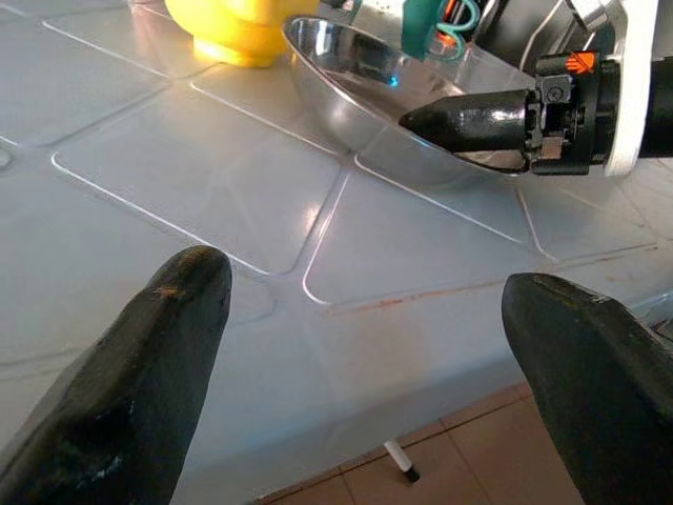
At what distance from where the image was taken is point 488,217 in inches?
8.95

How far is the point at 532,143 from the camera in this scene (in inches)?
8.16

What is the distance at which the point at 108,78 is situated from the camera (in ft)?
0.74

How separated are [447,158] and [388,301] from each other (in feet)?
0.27

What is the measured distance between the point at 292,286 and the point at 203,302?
6.4 cm

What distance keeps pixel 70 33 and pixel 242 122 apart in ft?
0.43

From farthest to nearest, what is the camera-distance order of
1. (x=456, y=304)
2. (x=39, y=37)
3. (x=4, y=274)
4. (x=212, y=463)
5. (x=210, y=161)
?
(x=39, y=37)
(x=210, y=161)
(x=456, y=304)
(x=4, y=274)
(x=212, y=463)

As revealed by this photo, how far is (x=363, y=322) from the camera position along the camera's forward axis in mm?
142

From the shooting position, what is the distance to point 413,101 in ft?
0.98

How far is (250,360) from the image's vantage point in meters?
0.12

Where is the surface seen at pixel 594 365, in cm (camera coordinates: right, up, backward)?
(4.2, -1.9, -6.9)

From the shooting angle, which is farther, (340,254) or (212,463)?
(340,254)

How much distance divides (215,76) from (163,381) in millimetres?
244

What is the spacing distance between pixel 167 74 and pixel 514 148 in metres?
0.20

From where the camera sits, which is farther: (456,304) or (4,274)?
(456,304)

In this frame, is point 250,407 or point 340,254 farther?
point 340,254

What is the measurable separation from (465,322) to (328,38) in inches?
7.98

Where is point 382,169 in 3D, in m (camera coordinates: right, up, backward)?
(0.022, 0.042, -0.220)

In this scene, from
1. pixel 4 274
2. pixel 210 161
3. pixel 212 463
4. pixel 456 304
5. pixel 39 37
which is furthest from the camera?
pixel 39 37

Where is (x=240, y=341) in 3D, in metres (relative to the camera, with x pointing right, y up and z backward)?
(-0.028, -0.026, -0.121)

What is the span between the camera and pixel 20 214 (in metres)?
0.13

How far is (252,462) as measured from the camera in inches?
4.00

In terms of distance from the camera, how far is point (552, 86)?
0.624 feet
